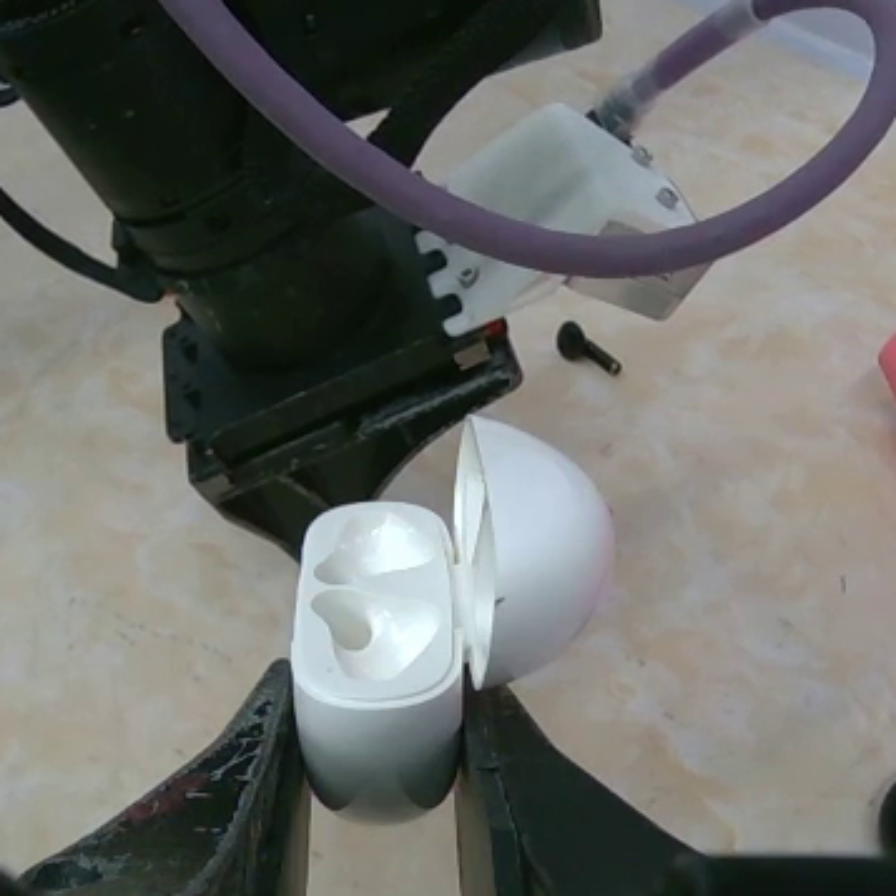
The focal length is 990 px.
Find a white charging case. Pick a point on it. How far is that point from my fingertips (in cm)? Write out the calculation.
Where the fingertips would meet: at (399, 684), depth ~ 14.9 cm
White charging case: at (410, 603), depth ~ 12.0 cm
Forward = object depth - fingertip depth = 12.0 - 14.9 = -2.9 cm
Right of the fingertips ~ 0.2 cm
Down from the fingertips ~ -1.4 cm
Distance = sqrt(forward**2 + right**2 + down**2) = sqrt((-2.9)**2 + 0.2**2 + (-1.4)**2) = 3.2 cm
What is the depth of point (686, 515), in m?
0.379
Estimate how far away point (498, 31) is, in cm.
18.7
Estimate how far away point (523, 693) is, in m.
0.328
